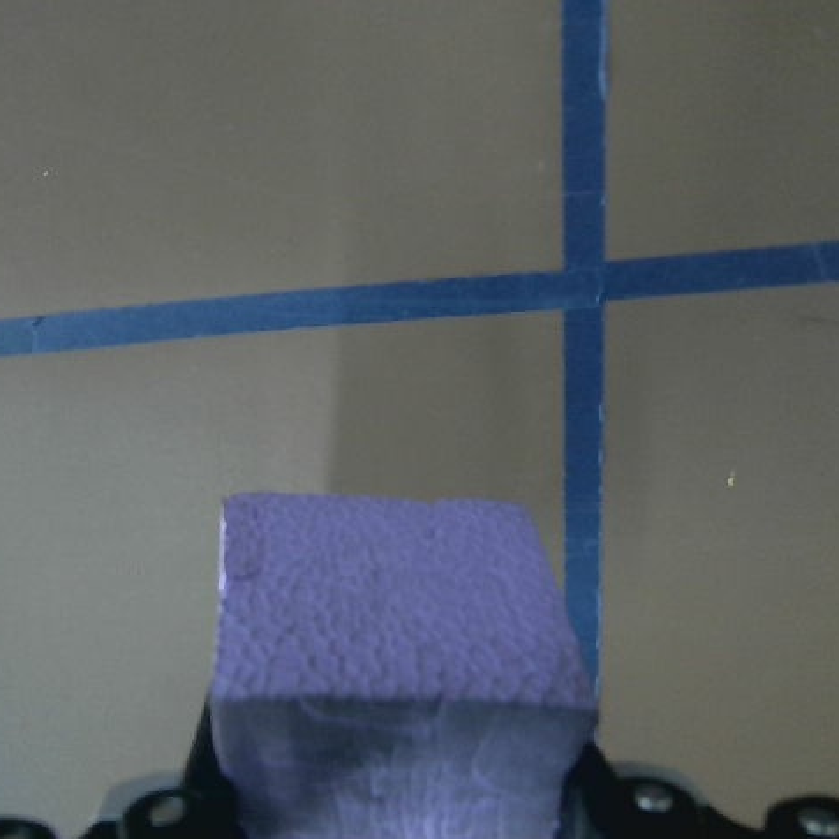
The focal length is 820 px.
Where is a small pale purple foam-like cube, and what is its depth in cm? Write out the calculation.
Pixel: (402, 691)
Endpoints: (215, 668), (582, 668)
Size in pixels = 582 − 215 = 367 px
Physical size ≈ 5.6 cm
Depth = focal length × physical size / size in pixels = 820 × 5.6 / 367 = 12.5 cm
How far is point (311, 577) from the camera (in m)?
0.141
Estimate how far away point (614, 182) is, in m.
0.195
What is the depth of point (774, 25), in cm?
18.2
